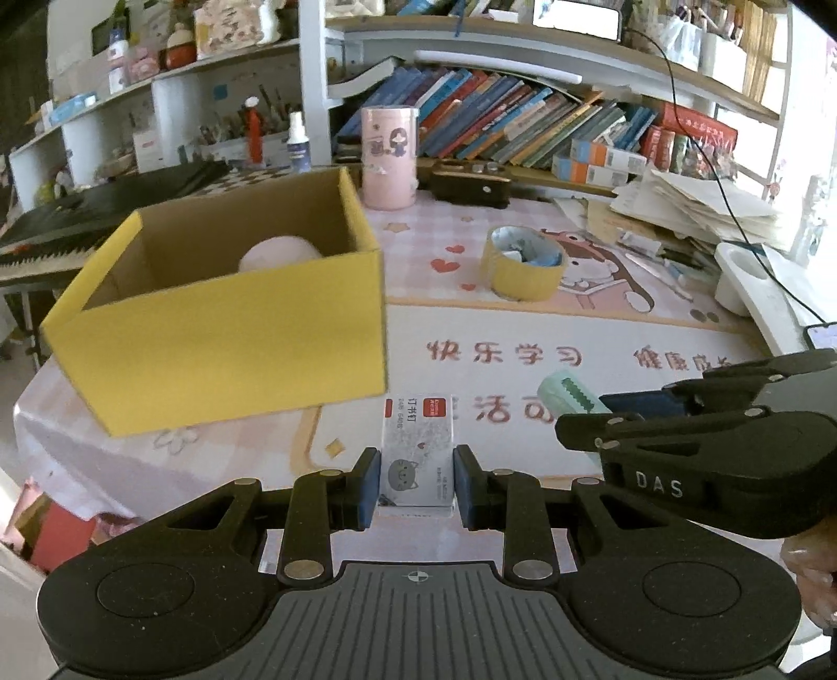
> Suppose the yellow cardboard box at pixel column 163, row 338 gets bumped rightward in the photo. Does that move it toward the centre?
yes
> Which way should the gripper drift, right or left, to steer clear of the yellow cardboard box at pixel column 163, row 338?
right
